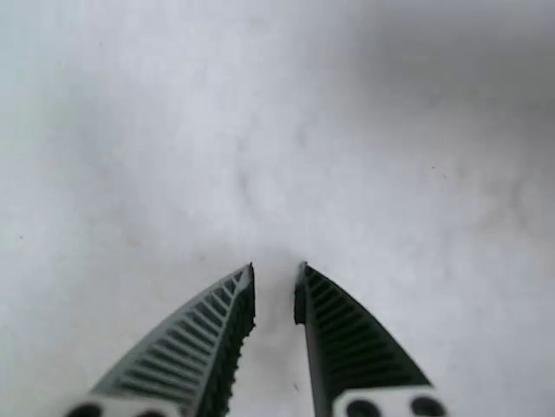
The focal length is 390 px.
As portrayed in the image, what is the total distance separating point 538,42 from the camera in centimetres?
11.5

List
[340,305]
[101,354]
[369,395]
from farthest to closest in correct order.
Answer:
1. [101,354]
2. [340,305]
3. [369,395]

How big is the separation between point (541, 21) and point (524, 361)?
0.101 m

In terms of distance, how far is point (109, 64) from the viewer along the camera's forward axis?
0.153 meters

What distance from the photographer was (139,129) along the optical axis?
0.491 feet

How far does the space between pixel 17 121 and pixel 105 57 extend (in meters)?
0.049

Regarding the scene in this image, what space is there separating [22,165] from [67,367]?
0.277ft

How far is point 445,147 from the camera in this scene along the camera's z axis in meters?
0.122

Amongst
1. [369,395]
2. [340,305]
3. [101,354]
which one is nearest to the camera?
[369,395]

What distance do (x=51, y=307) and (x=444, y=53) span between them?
173 millimetres

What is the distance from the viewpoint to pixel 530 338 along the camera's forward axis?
116 mm

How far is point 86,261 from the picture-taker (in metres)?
0.156

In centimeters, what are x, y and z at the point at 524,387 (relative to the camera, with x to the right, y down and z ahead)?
(7.4, 5.3, 11.7)

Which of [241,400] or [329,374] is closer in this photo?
[329,374]

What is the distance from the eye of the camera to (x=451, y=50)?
0.397 feet

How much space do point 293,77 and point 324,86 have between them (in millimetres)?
11

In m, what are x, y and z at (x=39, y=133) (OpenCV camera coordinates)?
(-0.097, -0.031, 0.161)

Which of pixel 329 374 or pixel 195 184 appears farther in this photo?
pixel 195 184

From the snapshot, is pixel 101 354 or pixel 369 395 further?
pixel 101 354

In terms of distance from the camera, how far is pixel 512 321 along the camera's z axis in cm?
11.8

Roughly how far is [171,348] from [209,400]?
1.9cm

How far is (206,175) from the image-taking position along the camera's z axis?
0.143 metres

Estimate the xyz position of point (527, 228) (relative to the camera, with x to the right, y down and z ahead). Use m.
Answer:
(0.074, 0.006, 0.117)
